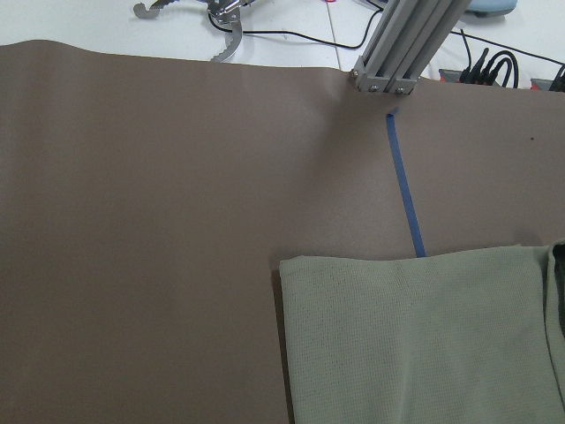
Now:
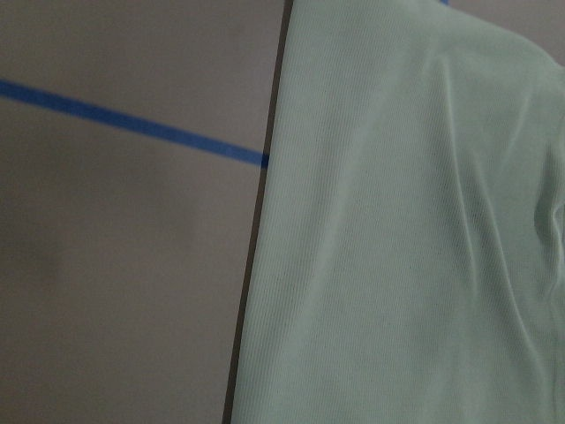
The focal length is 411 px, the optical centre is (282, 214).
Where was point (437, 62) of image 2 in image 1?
[433, 317]
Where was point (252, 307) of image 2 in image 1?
out of view
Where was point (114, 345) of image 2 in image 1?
out of view
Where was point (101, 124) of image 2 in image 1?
out of view
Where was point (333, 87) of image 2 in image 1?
[345, 398]
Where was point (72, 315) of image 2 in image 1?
out of view
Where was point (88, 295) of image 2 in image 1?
out of view
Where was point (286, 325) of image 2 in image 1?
out of view
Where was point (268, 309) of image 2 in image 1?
out of view
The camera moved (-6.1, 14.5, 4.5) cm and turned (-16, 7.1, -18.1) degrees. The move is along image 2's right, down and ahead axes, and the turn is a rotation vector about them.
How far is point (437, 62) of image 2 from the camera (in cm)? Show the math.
Same point in image 1: (433, 317)
Lens distortion: small
With the camera's turn undone = (433, 317) rotated by (16, -7.1, 18.1) degrees = (354, 231)
Parallax in y = 231 - 62 = 169 px
Pixels from centre = 231 - 214 = 17 px
Depth = (focal length * move down - pixels from centre * move ahead) / parallax = (411 * 14.5 - 17 * 4.5) / 169 = (5959.5 - 76.5) / 169 = 5883 / 169 = 34.8 cm
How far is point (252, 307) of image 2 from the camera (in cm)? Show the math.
Same point in image 1: out of view, so can't triangulate
Depth by eye ≈ 26.2 cm
